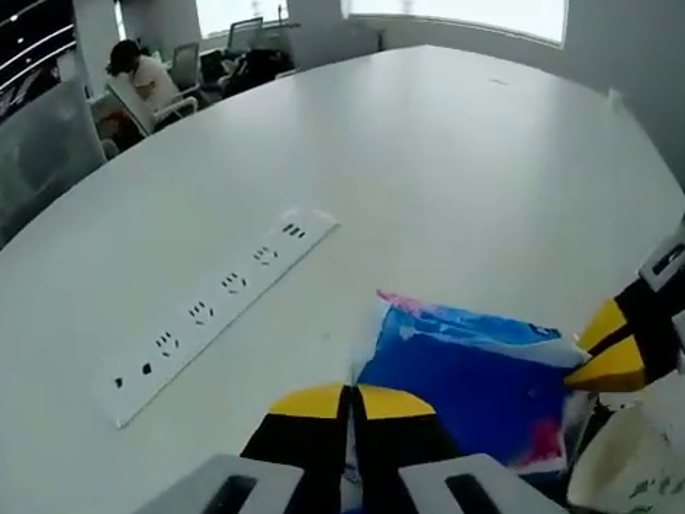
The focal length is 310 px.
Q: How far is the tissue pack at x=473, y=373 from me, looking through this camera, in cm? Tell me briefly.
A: Roughly 12.4 cm.
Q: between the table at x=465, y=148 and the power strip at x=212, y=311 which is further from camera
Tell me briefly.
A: The table sits farther back.
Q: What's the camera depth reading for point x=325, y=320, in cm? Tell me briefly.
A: Roughly 25.4 cm from the viewpoint.
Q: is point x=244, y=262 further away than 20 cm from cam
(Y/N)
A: Y
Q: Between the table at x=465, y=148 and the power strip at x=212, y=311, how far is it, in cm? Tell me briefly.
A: Somewhere around 42.5 cm.
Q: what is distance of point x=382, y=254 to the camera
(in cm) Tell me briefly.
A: Somewhere near 30.1 cm.
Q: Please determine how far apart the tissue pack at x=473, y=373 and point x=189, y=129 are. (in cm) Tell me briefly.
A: It's about 73.2 cm.
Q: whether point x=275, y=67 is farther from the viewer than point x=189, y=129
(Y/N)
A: Y
